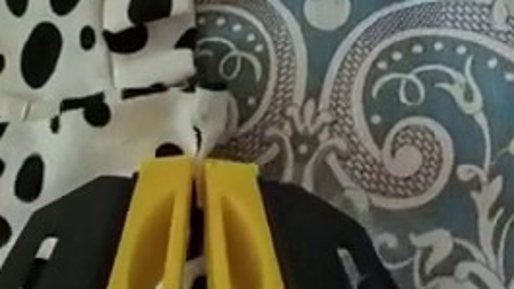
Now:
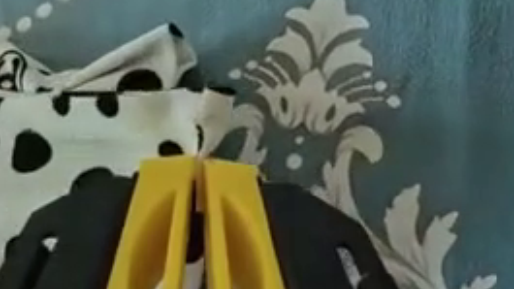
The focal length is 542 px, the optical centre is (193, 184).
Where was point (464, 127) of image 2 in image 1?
out of view
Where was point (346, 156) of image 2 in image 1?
out of view
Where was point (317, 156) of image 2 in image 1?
out of view
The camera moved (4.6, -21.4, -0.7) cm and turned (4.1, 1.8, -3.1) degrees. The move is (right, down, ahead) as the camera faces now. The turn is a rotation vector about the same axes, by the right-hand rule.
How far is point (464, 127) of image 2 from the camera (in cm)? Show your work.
Same point in image 1: out of view, so can't triangulate
Estimated depth ≈ 28.6 cm
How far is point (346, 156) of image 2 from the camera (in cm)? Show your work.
Same point in image 1: out of view, so can't triangulate
Estimated depth ≈ 30.6 cm
